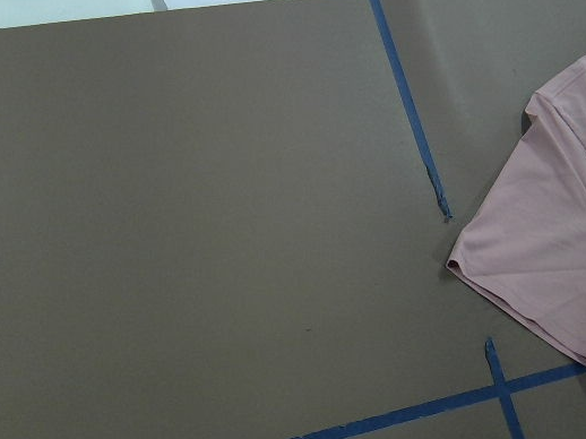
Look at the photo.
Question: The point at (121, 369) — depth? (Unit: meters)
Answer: Looks like 0.397 meters.

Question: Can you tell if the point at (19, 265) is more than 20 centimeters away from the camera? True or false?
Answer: True

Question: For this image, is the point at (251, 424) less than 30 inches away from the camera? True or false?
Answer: True

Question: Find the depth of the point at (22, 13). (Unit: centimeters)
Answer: I'd say 61.2 centimeters.

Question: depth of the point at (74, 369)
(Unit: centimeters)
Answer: 39.4 centimeters.

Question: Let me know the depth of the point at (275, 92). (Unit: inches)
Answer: Around 19.3 inches.

